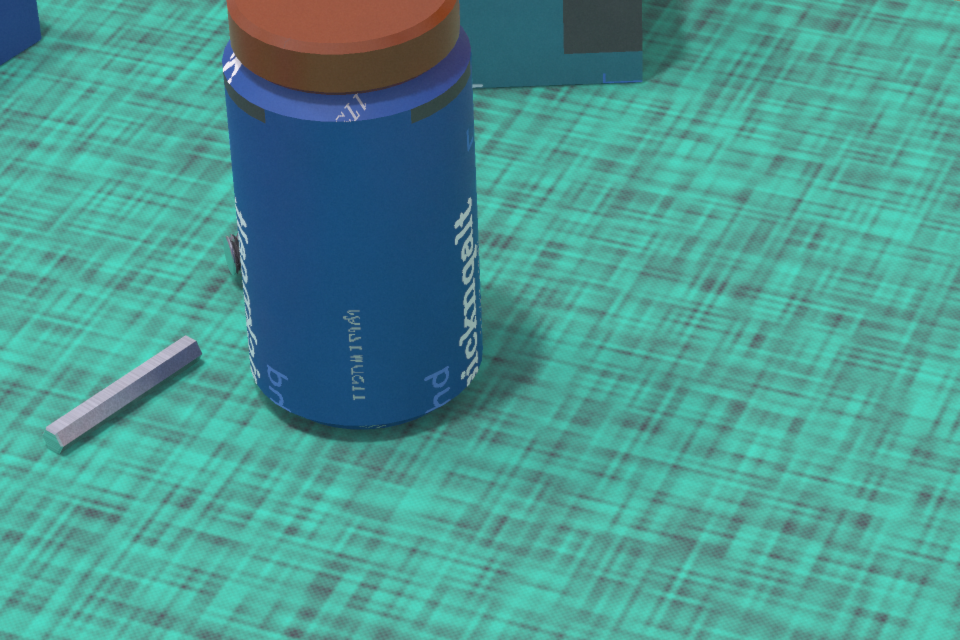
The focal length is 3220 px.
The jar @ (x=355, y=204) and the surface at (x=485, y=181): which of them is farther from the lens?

surface at (x=485, y=181)

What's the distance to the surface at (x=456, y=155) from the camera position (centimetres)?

82.6

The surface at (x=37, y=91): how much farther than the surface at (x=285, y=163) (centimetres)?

19.7

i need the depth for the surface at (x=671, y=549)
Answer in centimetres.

82.2

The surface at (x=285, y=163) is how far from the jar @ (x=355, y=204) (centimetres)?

2.1

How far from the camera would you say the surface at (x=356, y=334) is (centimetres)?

84.0

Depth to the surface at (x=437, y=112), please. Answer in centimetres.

81.2

